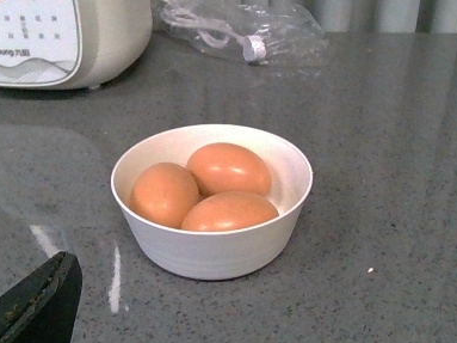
- How far should the hand move laterally to line up with the white bowl seen at (x=232, y=253)?
- For the white bowl seen at (x=232, y=253): 0.006 m left.
- How far left or right should I steer the arm to line up with the egg seen at (x=234, y=209)?
- Around 0.004 m left.
- How much more must the gripper move forward for its fingers to be level with the white bowl seen at (x=232, y=253)?
- Still 0.109 m.
- Along the line the hand is pointing, how far ahead of the fingertips does the egg seen at (x=234, y=209) lie?
- 0.129 m.
